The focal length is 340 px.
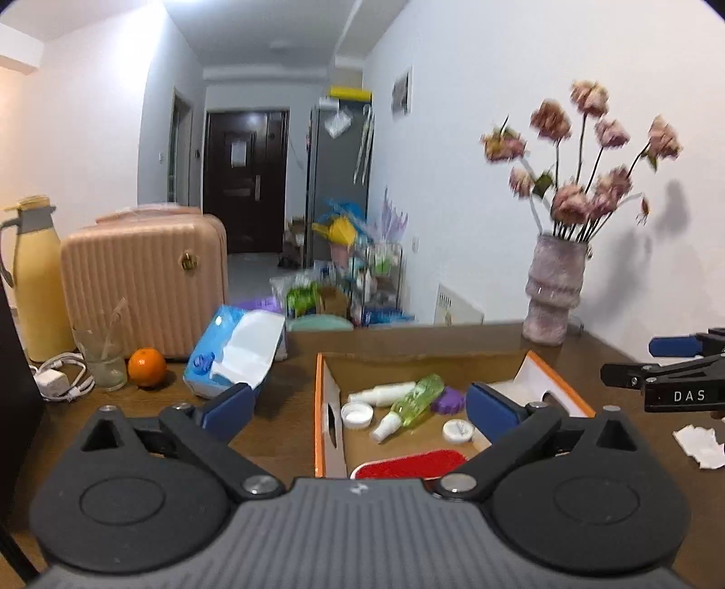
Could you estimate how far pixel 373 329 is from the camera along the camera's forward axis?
0.727 metres

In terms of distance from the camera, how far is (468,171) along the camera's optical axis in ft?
4.609

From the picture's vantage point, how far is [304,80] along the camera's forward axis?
3929 millimetres

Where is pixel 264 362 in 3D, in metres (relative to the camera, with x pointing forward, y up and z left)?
(0.434, -0.081, 0.129)

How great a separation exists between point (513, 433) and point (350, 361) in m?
0.385

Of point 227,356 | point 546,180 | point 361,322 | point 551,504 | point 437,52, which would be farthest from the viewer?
point 361,322

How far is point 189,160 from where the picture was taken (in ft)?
11.582

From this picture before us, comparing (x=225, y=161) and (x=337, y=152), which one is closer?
(x=337, y=152)

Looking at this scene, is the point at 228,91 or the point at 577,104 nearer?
the point at 577,104

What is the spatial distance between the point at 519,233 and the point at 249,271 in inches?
139.05

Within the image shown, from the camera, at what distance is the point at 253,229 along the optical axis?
4.607 meters

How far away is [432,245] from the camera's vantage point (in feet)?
5.954

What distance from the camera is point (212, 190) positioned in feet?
14.001

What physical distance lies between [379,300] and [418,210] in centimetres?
66.6

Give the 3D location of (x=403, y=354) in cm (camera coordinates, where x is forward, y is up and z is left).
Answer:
(62.4, -9.7, -7.9)

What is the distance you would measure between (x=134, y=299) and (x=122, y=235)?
10.5 centimetres

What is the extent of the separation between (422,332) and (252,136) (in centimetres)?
449.0

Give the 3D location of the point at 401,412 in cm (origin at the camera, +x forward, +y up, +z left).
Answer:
(41.0, -14.0, -5.0)

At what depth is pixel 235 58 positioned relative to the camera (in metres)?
3.227

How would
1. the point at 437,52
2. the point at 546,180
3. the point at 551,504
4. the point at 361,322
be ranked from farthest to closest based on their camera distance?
the point at 361,322, the point at 437,52, the point at 546,180, the point at 551,504

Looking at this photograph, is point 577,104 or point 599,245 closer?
point 577,104

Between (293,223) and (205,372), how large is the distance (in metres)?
4.175

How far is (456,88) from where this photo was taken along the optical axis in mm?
1399
